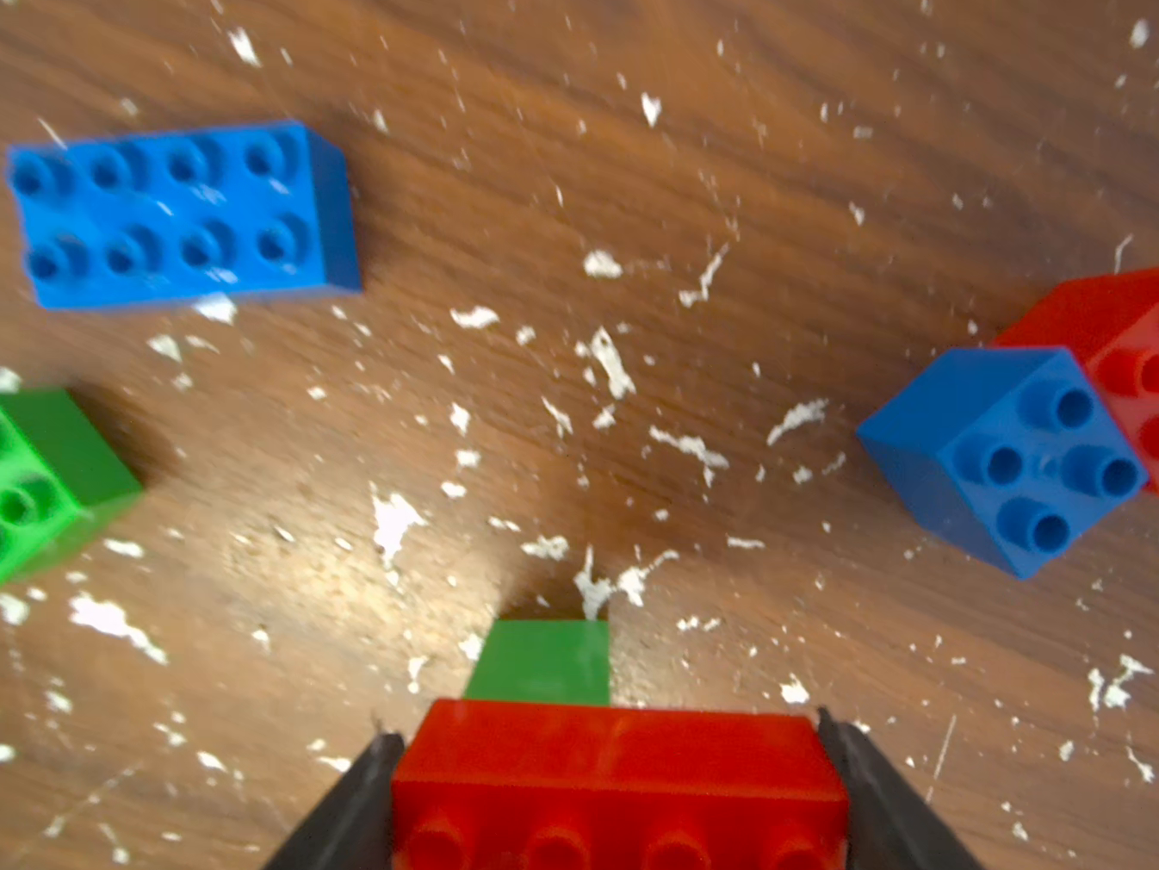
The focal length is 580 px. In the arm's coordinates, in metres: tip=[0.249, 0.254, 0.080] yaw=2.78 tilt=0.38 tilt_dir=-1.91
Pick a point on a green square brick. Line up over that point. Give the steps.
Green square brick: pixel (15, 481)
Where the gripper would land: (600, 768)
Error right in the image ≈ -0.133 m
Error up in the image ≈ 0.037 m
Image right, in the arm's axes = (cos(yaw), sin(yaw)) = (cos(2.78), sin(2.78)) = (-0.935, 0.354)
Image up, in the arm's axes = (-sin(yaw), cos(yaw)) = (-0.354, -0.935)
Move = error right × image right + error up × image up = -0.133 × (-0.935, 0.354) + 0.037 × (-0.354, -0.935) = (0.111, -0.082) m
Goal = tip + move = (0.249, 0.254) + (0.111, -0.082) = (0.360, 0.172) m
Length of the move = √(0.111² + (-0.082)²) = 0.138 m
Lined up before the move (within 0.02 m)? 0.138 ≥ 0.02, so no
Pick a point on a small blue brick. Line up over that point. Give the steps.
Small blue brick: pixel (182, 215)
Where the gripper would land: (600, 768)
Error right in the image ≈ -0.090 m
Error up in the image ≈ 0.092 m
Image right, in the arm's axes = (cos(yaw), sin(yaw)) = (cos(2.78), sin(2.78)) = (-0.935, 0.354)
Image up, in the arm's axes = (-sin(yaw), cos(yaw)) = (-0.354, -0.935)
Move = error right × image right + error up × image up = -0.090 × (-0.935, 0.354) + 0.092 × (-0.354, -0.935) = (0.052, -0.118) m
Goal = tip + move = (0.249, 0.254) + (0.052, -0.118) = (0.301, 0.136) m
Length of the move = √(0.052² + (-0.118)²) = 0.129 m
Lined up before the move (within 0.02 m)? 0.129 ≥ 0.02, so no
